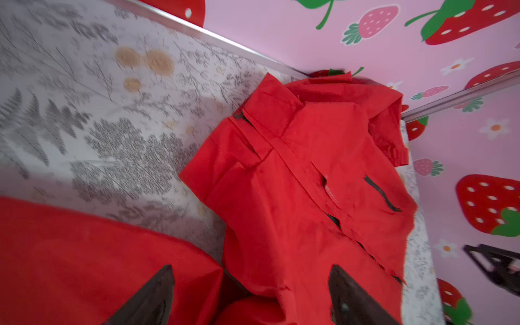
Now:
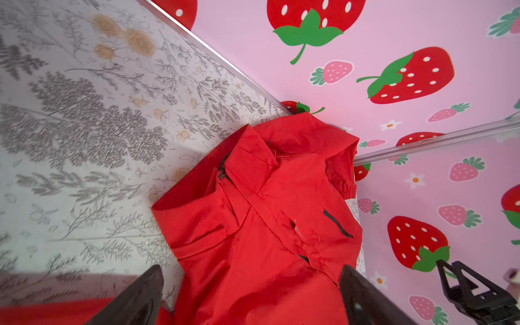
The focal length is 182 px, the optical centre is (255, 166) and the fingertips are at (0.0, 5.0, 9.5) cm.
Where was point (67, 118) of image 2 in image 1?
[118, 159]
